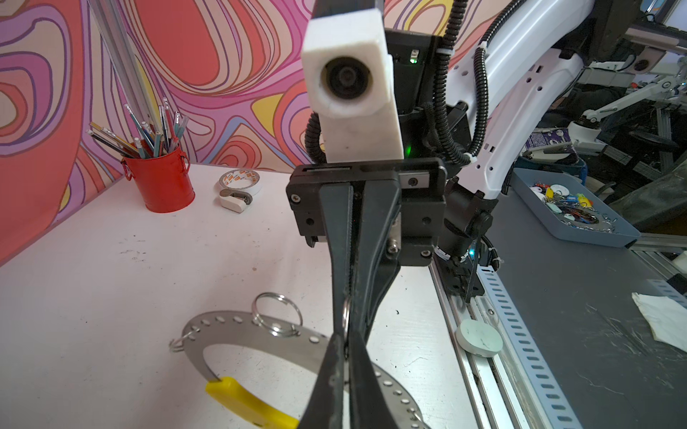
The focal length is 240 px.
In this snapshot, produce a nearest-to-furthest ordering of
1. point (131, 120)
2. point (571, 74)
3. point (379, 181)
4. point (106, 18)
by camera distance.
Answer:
1. point (379, 181)
2. point (571, 74)
3. point (106, 18)
4. point (131, 120)

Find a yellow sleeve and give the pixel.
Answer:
[249,405]

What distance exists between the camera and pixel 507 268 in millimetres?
481

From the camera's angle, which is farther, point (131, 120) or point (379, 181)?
point (131, 120)

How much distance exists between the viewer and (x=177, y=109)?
0.656m

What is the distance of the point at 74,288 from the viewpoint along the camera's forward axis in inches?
14.22

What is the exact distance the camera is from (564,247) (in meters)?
0.545

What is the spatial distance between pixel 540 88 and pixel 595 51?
0.182 feet

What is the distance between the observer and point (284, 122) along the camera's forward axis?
2.188ft

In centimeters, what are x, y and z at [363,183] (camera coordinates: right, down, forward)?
(1.0, -1.5, 14.1)

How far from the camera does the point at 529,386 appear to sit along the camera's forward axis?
321 millimetres

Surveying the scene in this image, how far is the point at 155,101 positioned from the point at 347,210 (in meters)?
0.777

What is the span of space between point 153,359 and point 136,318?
0.235 ft

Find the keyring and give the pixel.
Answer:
(280, 330)

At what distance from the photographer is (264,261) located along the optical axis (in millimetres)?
432

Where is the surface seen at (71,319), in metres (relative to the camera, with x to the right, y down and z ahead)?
(-0.375, 0.139, 0.327)

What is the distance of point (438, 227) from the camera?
0.526ft

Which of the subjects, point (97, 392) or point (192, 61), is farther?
point (192, 61)

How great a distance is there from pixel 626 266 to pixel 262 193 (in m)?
0.825
